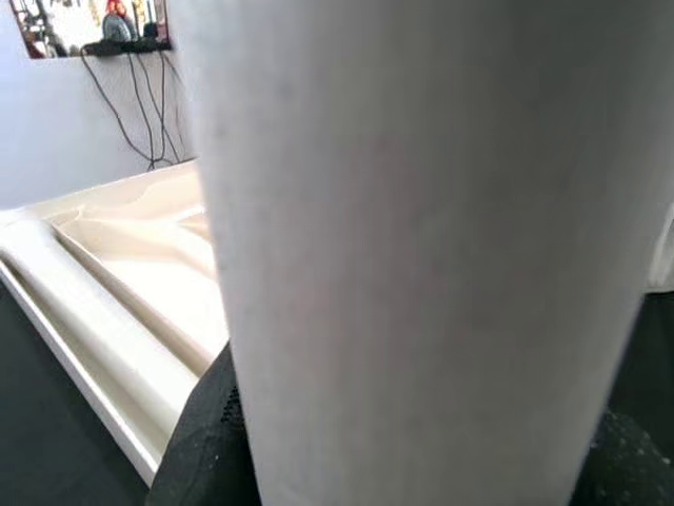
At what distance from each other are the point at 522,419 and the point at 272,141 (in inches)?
1.78

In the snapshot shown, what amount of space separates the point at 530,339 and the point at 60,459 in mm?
227

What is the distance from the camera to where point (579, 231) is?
1.72 inches

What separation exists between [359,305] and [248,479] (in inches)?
1.36

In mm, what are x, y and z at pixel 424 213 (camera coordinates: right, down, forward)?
(9, -4, 41)

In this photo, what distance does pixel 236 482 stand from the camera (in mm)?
60

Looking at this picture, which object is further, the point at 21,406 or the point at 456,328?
the point at 21,406

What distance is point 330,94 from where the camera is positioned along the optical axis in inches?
1.51

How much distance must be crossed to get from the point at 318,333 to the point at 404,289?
1.1 cm

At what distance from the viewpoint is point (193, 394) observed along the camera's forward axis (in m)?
0.070

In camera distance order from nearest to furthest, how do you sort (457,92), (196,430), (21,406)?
(457,92) → (196,430) → (21,406)

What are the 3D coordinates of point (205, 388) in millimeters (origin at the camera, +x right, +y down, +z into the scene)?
(-21, 22, 70)

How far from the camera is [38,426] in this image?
213mm

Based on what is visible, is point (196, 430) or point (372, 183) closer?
point (372, 183)

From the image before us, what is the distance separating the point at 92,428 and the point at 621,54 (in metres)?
0.252

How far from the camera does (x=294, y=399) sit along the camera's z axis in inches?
2.16

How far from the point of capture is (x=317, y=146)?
40 mm

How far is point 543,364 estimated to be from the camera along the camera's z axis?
5.0 centimetres

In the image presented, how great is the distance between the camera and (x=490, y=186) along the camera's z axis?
40mm

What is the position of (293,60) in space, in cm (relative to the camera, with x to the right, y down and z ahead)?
(-0.3, -1.7, 3.8)

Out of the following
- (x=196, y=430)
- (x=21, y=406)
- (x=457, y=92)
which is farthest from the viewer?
(x=21, y=406)

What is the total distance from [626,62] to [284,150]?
3.1 centimetres

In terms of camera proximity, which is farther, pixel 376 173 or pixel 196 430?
pixel 196 430
